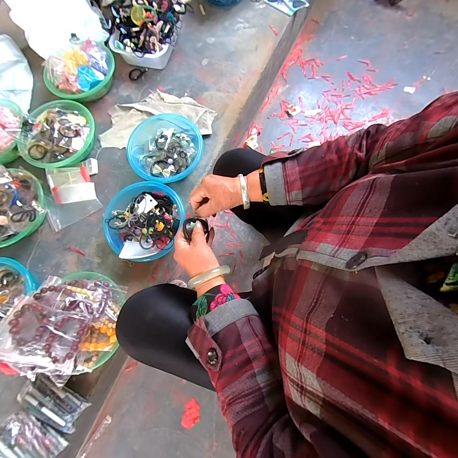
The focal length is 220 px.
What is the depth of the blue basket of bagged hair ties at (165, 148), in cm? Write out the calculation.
Endpoints: (126, 147), (203, 147)
Real size ~ 24.6 cm
Size in the image = 203 - 126 = 77 px
Distance from the camera = focal length * real size / size in the image = 220 * 24.6 / 77 = 70.3 cm
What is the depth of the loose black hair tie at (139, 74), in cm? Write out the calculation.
Endpoints: (131, 81), (144, 68)
Real size ~ 6.8 cm
Size in the image = sqrt((144 - 131)**2 + (81 - 68)**2) = 18 px
Distance from the camera = focal length * real size / size in the image = 220 * 6.8 / 18 = 83.1 cm
